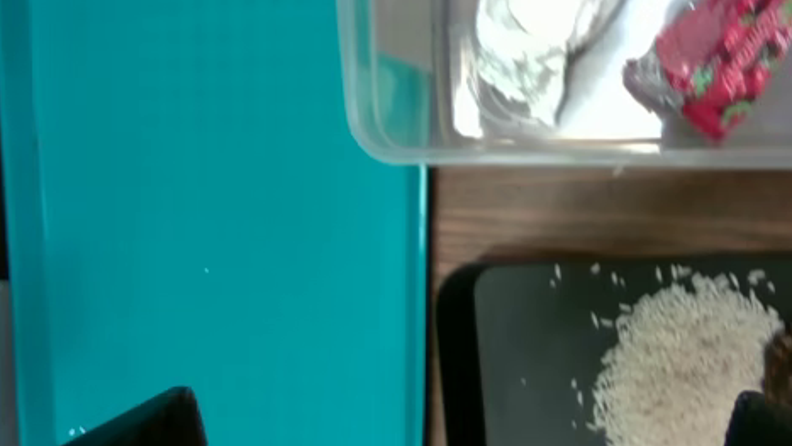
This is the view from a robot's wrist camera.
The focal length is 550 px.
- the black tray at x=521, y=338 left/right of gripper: right
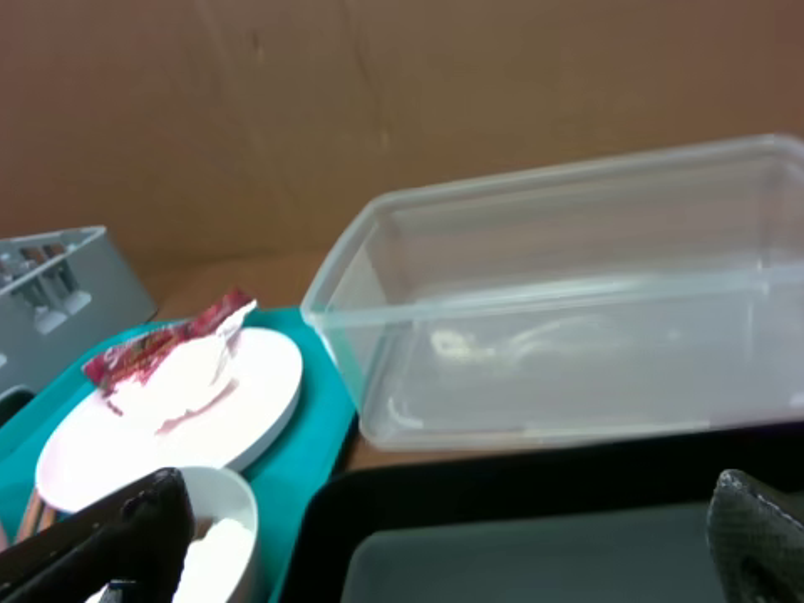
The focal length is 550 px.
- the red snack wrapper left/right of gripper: left
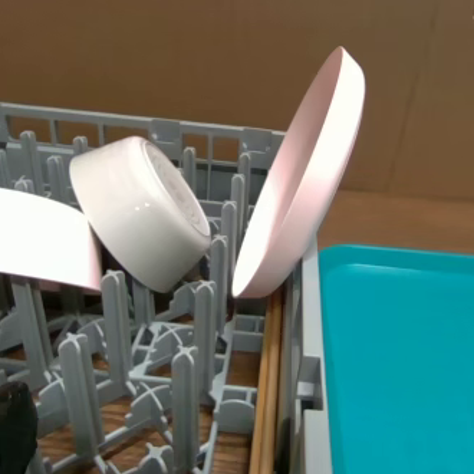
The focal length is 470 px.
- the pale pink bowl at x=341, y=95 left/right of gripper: right
